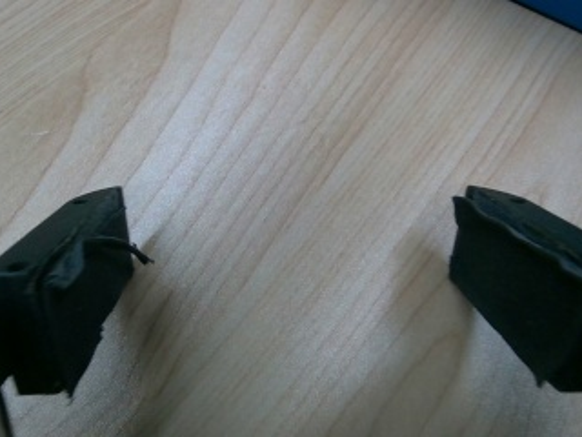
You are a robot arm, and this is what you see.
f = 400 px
Prompt: If I drew a straight line from the point at (513, 39) to the point at (537, 106), how long would it be in metres? Round it. Return JSON.
Response: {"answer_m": 0.03}

Prompt: what depth is the point at (59, 68) at
In metres, please. Round it. Return JSON.
Response: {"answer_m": 0.12}

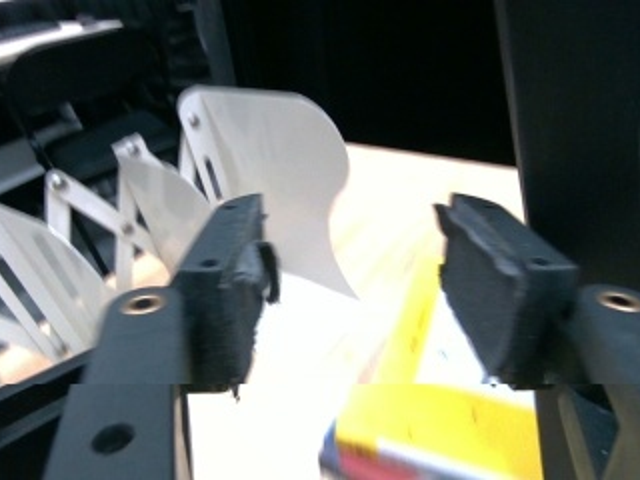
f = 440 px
Prompt: If I drew a straight line from the point at (477, 411) to the point at (289, 349), how long would it be in metres? Round it. Return JSON.
Response: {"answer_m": 0.16}

Prompt: what depth is the point at (525, 315) at
In metres, please. Round it. Return JSON.
Response: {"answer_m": 0.07}

